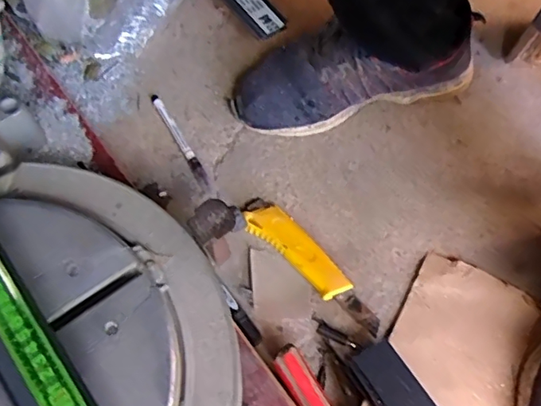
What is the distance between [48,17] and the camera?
0.57 metres

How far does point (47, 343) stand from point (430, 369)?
331 mm

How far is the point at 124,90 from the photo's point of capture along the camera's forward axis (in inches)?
24.22

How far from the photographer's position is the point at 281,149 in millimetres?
594

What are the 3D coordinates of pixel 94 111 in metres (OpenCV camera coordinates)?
(-0.202, -0.105, 0.600)

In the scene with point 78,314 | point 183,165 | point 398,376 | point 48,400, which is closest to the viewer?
point 48,400

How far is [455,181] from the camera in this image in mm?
589

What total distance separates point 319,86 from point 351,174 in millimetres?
104

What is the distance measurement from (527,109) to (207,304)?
0.47 m

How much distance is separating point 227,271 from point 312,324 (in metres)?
0.10

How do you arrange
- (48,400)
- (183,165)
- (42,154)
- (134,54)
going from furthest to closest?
(134,54), (183,165), (42,154), (48,400)

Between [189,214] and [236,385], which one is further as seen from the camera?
[189,214]

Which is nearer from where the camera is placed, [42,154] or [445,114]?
[42,154]

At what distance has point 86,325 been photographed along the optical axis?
15.15 inches

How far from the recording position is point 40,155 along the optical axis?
20.30 inches

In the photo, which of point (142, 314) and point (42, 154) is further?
point (42, 154)

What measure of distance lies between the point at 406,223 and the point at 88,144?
0.35 meters

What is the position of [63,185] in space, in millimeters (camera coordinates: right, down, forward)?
(-178, -15, 449)

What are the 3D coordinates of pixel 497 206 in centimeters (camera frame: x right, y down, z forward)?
(25.0, 0.4, 57.7)

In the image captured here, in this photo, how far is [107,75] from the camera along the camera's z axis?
62.7 centimetres

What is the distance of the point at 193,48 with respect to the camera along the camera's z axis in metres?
0.65

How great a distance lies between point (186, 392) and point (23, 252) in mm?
164

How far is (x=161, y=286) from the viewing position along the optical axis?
41.4 cm
